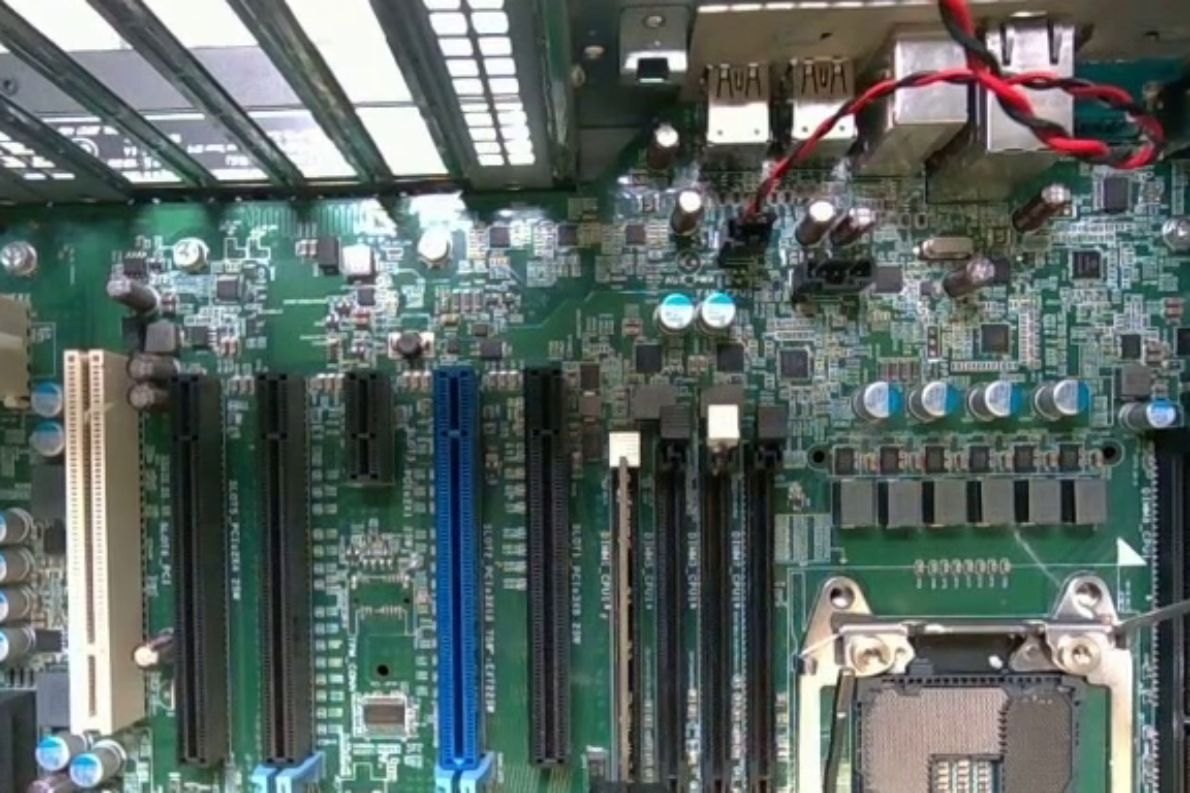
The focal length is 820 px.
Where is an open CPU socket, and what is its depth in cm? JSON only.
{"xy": [961, 777], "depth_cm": 18.6}
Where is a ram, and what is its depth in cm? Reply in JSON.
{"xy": [624, 620], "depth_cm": 18.5}
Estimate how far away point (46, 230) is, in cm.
19.3
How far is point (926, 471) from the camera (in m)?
0.187
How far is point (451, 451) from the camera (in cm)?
18.3
